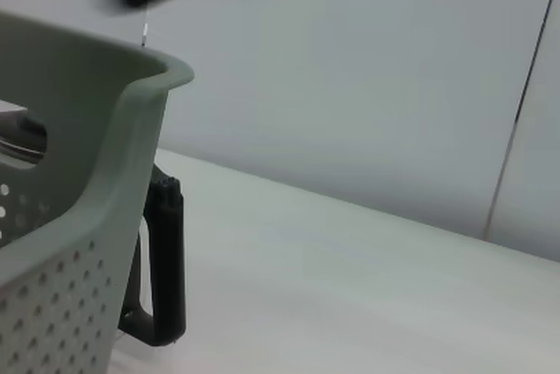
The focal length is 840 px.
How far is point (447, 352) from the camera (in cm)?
55.4
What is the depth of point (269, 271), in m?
0.618
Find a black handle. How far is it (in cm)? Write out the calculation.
Position in the image: (157, 330)
Endpoints: (148, 343), (180, 194)
Span in the image = sqrt((180 - 148)**2 + (343 - 194)**2) = 152 px
Actual span ~ 8.1 cm
Depth = focal length * actual span / span in the image = 840 * 8.1 / 152 = 44.8 cm
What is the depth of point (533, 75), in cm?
78.0
